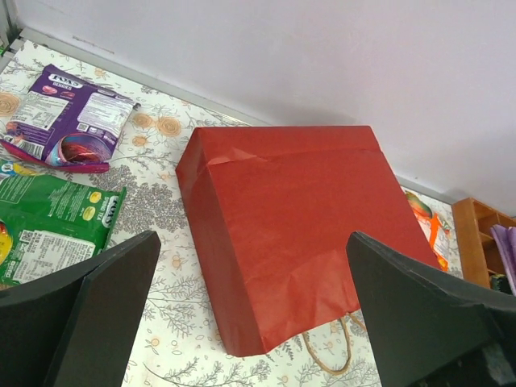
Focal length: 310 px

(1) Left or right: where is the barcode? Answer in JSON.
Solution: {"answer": "left"}
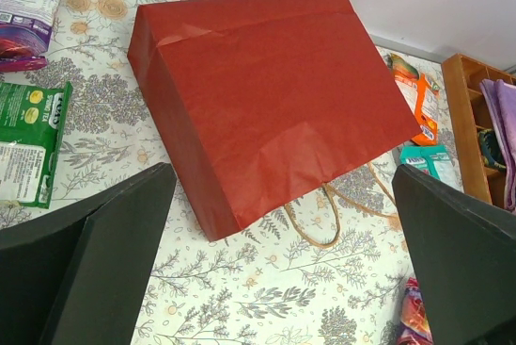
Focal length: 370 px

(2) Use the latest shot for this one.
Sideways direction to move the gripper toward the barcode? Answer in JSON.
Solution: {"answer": "left"}
